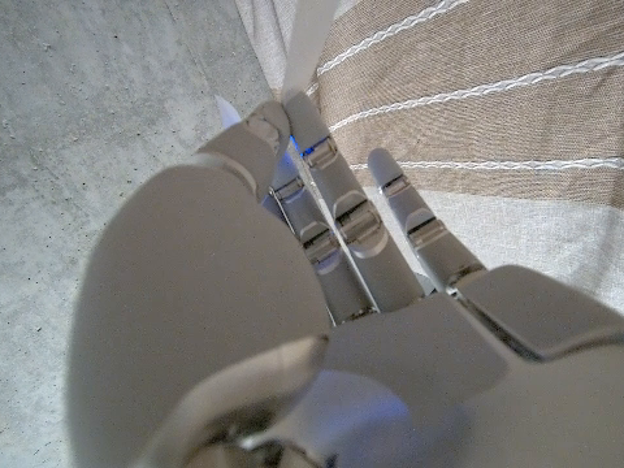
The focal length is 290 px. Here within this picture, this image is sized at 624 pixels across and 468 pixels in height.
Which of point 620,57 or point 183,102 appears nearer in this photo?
point 620,57

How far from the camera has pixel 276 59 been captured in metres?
0.70

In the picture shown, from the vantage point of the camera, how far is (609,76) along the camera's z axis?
0.978ft

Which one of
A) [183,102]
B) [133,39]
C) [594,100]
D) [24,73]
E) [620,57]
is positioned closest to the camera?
[620,57]

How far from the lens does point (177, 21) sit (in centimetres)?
64.0

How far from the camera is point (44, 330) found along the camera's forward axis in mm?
602

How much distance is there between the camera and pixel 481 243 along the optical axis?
54.1 centimetres

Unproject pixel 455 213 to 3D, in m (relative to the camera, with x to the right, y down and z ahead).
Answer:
(0.280, -0.035, 0.552)

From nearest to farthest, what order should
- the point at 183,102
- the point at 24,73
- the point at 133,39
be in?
the point at 24,73, the point at 133,39, the point at 183,102

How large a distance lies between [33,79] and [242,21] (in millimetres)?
430

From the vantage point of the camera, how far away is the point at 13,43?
1.670 ft

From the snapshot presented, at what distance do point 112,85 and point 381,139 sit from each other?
54.7 centimetres

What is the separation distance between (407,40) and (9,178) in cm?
70.8

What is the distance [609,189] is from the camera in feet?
1.13

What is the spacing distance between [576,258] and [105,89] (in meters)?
0.87

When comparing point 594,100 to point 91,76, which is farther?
point 91,76

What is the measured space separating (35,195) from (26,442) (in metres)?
0.48

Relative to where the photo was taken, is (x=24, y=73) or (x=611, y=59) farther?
(x=24, y=73)

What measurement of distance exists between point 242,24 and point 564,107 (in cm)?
68.4

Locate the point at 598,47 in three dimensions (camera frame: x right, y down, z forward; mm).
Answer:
(300, -179, 296)

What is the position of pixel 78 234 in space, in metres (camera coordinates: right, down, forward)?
(-0.472, 0.002, 0.606)

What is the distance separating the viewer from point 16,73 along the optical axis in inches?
20.33

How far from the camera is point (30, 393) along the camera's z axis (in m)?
0.61
